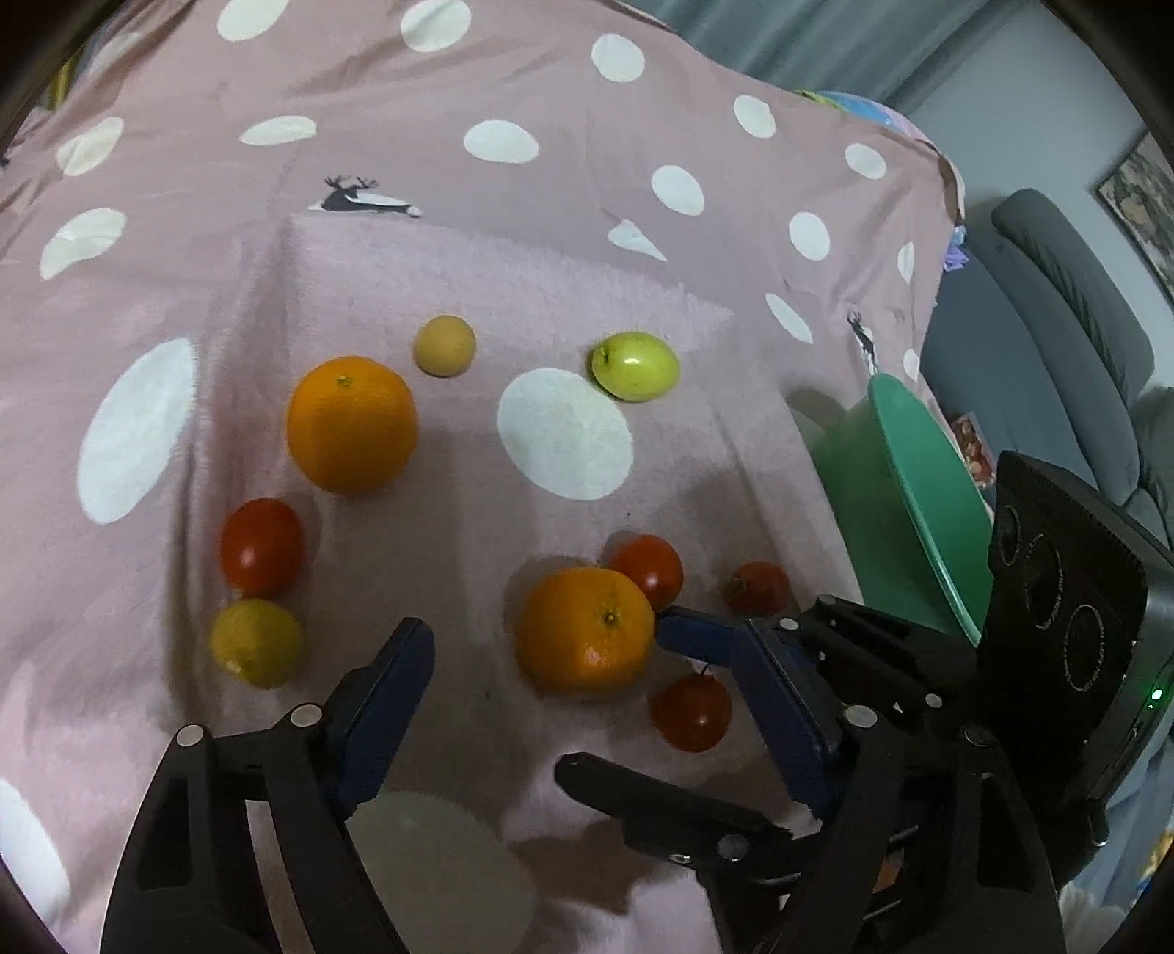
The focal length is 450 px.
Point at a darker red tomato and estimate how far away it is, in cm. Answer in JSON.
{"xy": [646, 558], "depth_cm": 16.7}
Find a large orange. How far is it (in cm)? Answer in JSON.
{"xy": [352, 412], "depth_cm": 12.0}
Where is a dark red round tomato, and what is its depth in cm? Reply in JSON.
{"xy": [263, 541], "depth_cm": 10.4}
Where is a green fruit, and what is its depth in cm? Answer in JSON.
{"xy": [633, 365], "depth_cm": 20.7}
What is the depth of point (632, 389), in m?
0.215
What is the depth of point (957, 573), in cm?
27.5
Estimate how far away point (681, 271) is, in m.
0.330
